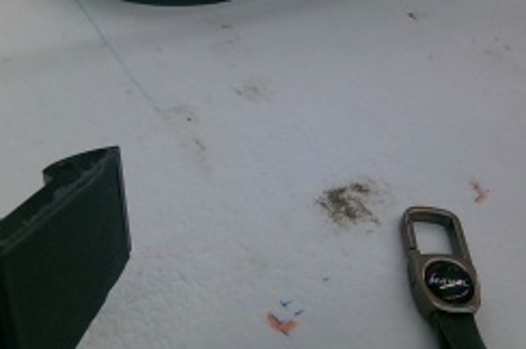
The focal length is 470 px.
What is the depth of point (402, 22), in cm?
28.0
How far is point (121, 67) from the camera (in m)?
0.22
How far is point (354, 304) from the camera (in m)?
0.15
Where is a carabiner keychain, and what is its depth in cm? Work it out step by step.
Location: (440, 272)
Endpoints: (423, 315), (479, 299)
Apparent size = √((479 - 423)² + (315 - 299)²) = 58 px
Actual size ≈ 1.8 cm
Depth = focal length · actual size / apparent size = 470 · 1.8 / 58 = 14.6 cm
